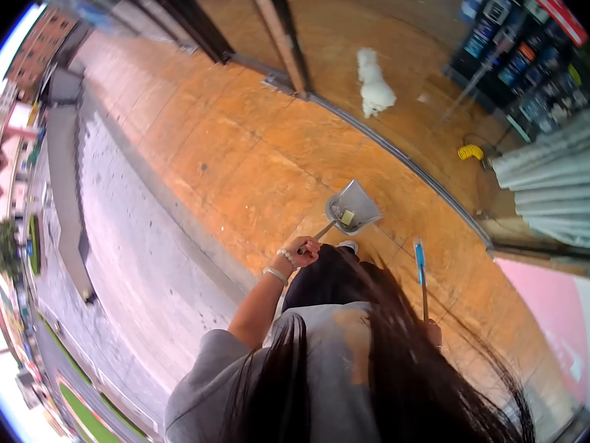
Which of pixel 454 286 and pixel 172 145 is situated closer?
pixel 454 286

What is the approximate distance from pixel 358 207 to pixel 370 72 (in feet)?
2.717

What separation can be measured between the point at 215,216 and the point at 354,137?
110.4cm

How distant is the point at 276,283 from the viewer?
49.6cm

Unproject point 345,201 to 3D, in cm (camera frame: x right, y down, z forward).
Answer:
(28.3, -11.4, 125.2)

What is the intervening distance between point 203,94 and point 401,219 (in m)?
1.882

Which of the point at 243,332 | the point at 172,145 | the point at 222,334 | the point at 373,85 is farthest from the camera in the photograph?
the point at 172,145

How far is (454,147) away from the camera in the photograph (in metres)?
1.238

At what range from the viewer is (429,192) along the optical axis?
1.290m

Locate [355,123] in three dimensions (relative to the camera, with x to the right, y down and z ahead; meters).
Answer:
(0.409, -0.668, 1.402)

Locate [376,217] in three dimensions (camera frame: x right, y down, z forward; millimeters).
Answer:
(492, -27, 1321)

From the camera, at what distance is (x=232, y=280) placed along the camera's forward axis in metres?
1.603

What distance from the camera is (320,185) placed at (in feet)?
4.704

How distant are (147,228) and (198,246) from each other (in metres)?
0.882

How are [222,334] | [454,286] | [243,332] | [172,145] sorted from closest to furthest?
[222,334]
[243,332]
[454,286]
[172,145]

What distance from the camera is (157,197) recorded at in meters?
1.811

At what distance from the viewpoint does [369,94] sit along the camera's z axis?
1.054 m

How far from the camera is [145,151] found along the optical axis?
180.2 cm

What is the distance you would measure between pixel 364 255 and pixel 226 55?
1951 millimetres

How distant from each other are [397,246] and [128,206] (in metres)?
2.879

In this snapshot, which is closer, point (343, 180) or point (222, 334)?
point (222, 334)

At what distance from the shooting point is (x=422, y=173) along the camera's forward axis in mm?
1302
